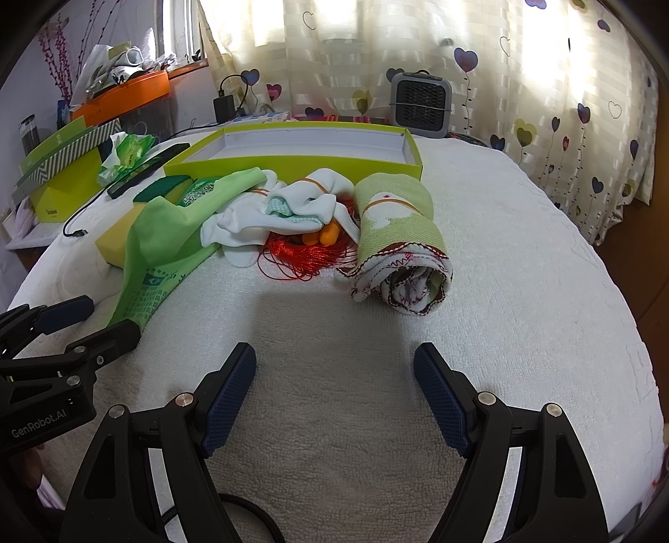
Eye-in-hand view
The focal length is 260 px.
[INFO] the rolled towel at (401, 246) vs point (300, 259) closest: rolled towel at (401, 246)
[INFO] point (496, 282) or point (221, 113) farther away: point (221, 113)
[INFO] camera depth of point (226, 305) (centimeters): 14.1
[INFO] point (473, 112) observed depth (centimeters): 46.8
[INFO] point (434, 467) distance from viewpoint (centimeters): 8.0
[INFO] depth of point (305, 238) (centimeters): 15.6
